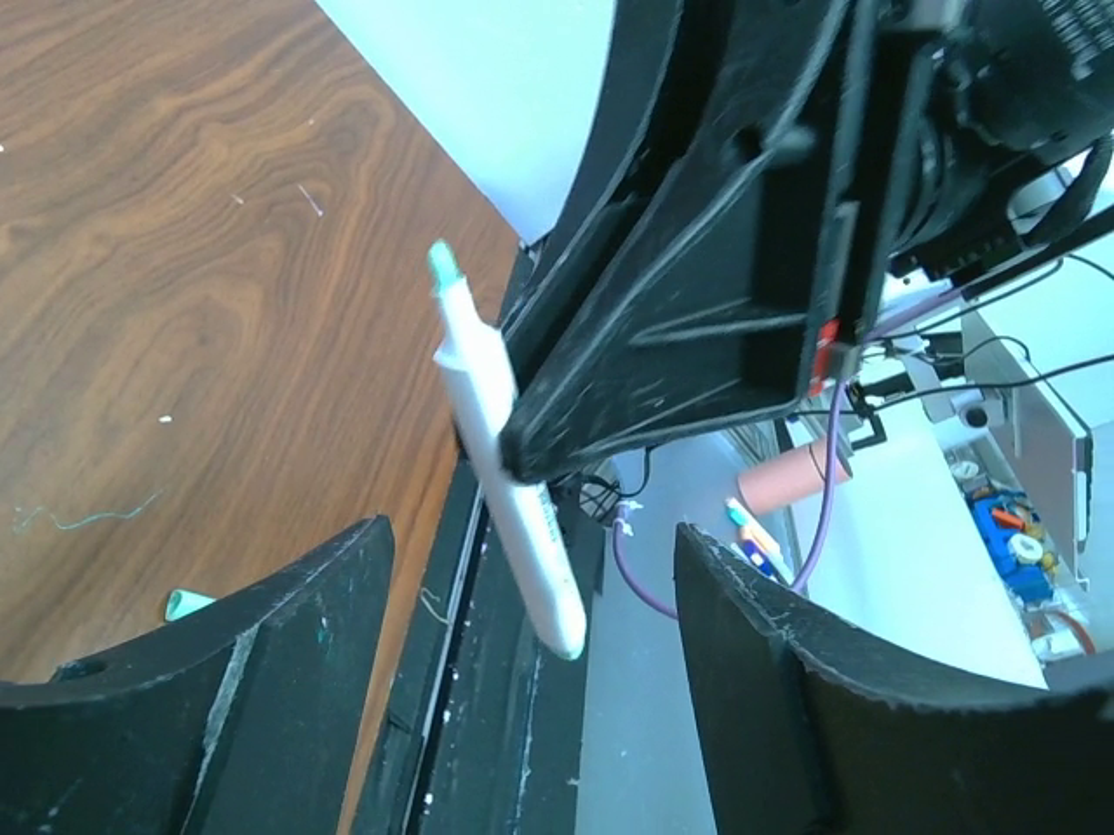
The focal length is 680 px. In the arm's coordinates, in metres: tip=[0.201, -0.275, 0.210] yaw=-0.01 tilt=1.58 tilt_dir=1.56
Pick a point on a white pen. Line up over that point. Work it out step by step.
White pen: at (474, 360)
Where the gripper would land: (530, 534)
Offset right in the picture ~ -0.037 m
Offset up in the picture ~ 0.011 m
Picture right, in the arm's axes = (cos(yaw), sin(yaw)) = (cos(-0.01), sin(-0.01)) = (1.000, -0.010)
Picture up, in the arm's axes = (-sin(yaw), cos(yaw)) = (0.010, 1.000)
Move = offset right * picture right + offset up * picture up = -0.037 * (1.000, -0.010) + 0.011 * (0.010, 1.000) = (-0.037, 0.011) m
New position = tip + move = (0.201, -0.275) + (-0.037, 0.011) = (0.164, -0.264) m
Distance to move = sqrt((-0.037)**2 + 0.011**2) = 0.039 m
Lined up before moving (within 0.02 m)? 0.039 >= 0.02, so no
